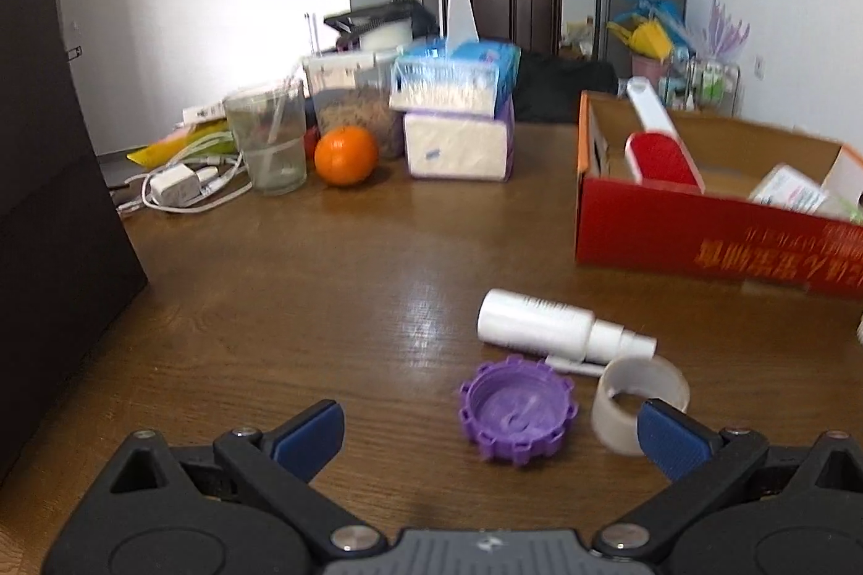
(1) Rotate this image 180 degrees: would the purple cap located at (519, 411) then appear higher than the white bottle located at (519, 322)?
Solution: yes
(2) Sweeping sideways from the photo's centre, which direction gets you to the edge without ever passing the red cardboard box located at (664, 227), left or right?
Solution: left
